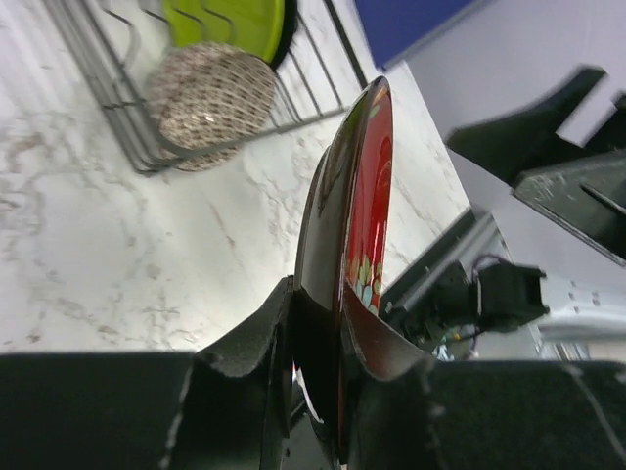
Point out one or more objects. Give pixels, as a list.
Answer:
- plate (364, 186)

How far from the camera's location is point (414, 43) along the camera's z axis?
0.584 meters

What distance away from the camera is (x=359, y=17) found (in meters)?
0.641

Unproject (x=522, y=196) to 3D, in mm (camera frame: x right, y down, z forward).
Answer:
(108, -21, 201)

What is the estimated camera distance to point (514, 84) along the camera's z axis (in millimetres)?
672

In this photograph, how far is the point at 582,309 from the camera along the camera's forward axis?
468 millimetres

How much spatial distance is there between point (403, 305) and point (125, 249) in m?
0.368

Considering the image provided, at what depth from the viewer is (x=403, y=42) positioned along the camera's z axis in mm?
595

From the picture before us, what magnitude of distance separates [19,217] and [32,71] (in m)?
0.122

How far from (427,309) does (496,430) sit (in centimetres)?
55.8

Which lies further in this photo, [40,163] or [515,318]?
[515,318]

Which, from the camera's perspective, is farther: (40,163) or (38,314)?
(40,163)

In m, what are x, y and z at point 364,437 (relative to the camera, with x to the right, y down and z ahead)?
(0.007, 0.032, 0.060)

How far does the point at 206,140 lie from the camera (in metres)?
0.315

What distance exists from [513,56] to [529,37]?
0.115 ft

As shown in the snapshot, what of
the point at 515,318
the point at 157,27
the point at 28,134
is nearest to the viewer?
the point at 28,134

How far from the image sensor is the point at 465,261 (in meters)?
0.679

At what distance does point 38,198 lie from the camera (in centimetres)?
28.9
